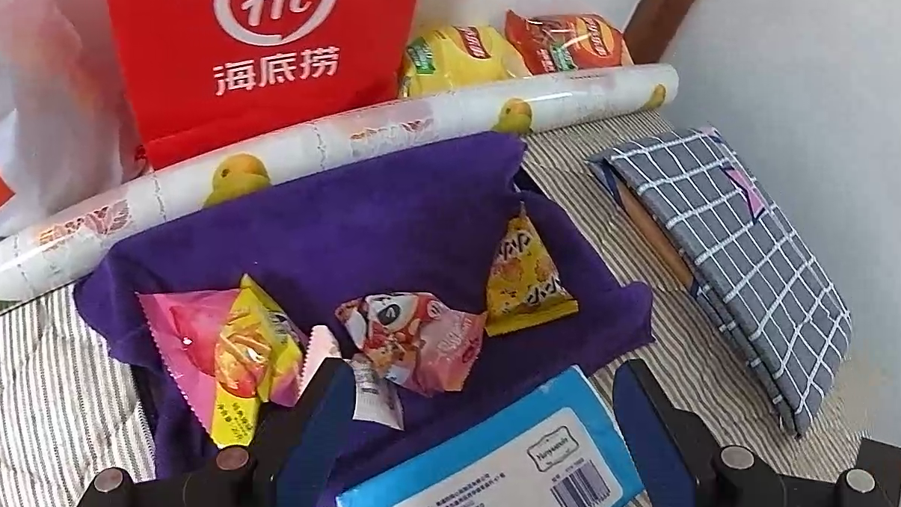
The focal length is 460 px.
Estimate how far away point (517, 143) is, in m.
0.387
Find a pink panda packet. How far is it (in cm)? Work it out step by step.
Location: (416, 334)
Endpoints: (390, 382), (421, 293)
Span in the image = √((421 − 390)² + (382 − 293)²) = 94 px
Physical span ≈ 5.6 cm
Distance from the camera = focal length × physical span ÷ span in the image = 460 × 5.6 ÷ 94 = 27.4 cm
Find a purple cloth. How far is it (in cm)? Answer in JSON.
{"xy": [380, 214], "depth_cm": 35.4}
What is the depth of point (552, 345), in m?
0.326
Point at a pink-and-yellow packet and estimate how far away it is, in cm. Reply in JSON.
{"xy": [230, 348], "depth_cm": 20.7}
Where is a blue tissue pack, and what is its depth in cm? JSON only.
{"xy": [492, 498], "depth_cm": 20.6}
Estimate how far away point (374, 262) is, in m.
0.330
